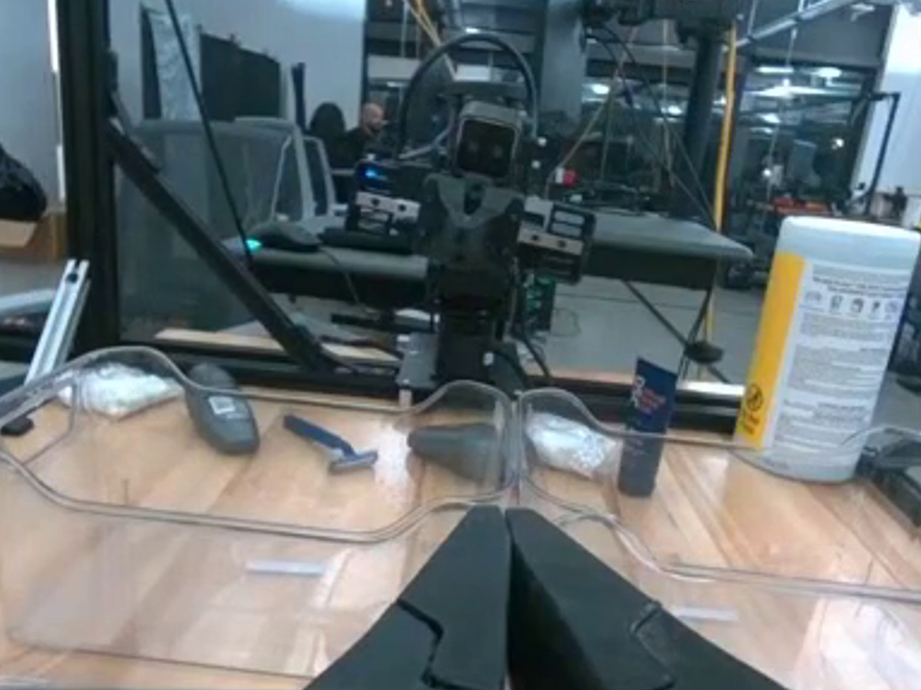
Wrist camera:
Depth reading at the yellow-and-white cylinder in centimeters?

Approx. 63.2 cm.

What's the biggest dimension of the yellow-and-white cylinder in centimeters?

Approx. 21.4 cm.

